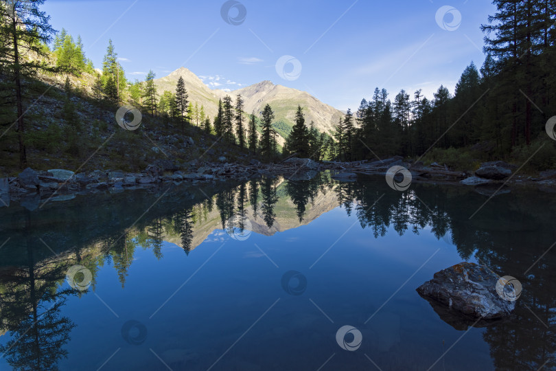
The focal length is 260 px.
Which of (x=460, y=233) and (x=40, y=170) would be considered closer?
(x=460, y=233)

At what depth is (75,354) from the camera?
3.73 metres

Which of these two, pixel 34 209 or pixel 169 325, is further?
pixel 34 209

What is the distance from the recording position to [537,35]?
2673 centimetres

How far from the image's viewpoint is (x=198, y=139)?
63250 millimetres

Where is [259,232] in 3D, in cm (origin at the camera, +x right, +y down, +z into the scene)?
(-71, 183, 1018)

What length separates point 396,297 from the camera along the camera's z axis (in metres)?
5.15

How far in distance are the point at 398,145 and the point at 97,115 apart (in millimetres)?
62354

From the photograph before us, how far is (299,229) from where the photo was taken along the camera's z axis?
34.9 feet

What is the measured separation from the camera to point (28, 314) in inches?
190

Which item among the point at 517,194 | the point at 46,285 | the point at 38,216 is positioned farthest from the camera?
the point at 517,194

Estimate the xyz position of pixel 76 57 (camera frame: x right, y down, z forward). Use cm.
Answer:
(-5341, -3394, 6919)

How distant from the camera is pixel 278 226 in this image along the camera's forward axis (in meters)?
11.0

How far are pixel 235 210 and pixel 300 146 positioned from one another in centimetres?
5556

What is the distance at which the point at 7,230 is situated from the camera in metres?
10.8

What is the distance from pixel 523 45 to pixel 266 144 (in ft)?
175

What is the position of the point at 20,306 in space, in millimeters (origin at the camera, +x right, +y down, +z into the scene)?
(-4967, 2341, 5043)

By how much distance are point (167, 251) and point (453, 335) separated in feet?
24.1

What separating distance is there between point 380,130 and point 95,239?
203 feet

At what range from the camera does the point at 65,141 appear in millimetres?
33531

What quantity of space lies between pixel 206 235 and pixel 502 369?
28.1ft

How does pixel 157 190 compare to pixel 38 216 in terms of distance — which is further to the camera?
pixel 157 190

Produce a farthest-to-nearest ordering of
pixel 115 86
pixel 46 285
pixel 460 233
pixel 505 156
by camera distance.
pixel 115 86 → pixel 505 156 → pixel 460 233 → pixel 46 285
